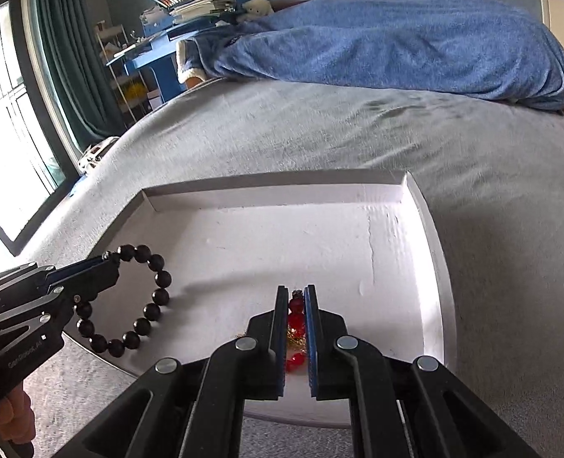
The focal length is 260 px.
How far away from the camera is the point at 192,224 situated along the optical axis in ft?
0.854

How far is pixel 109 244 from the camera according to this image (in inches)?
8.99

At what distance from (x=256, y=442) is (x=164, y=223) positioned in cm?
24.0

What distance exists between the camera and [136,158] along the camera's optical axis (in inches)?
17.76

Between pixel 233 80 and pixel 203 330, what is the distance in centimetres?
86.2

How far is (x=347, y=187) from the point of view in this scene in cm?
22.1

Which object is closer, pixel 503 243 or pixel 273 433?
pixel 273 433

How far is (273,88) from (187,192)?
1.791 feet

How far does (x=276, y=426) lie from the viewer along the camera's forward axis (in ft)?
0.374

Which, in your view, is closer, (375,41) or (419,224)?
(419,224)

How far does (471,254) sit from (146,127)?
674 millimetres

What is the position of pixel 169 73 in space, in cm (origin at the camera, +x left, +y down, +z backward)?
(83.1, -113.1, -148.8)

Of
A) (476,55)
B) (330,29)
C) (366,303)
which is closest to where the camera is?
(366,303)

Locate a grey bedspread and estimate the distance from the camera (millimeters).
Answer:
[505,168], 241 millimeters

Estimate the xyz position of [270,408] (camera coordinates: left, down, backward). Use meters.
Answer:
(0.008, 0.104, -0.122)

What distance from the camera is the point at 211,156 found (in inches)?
15.01

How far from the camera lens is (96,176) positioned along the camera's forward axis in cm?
43.2

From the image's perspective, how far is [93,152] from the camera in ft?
4.310

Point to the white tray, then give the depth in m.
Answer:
(430, 251), 0.144 m
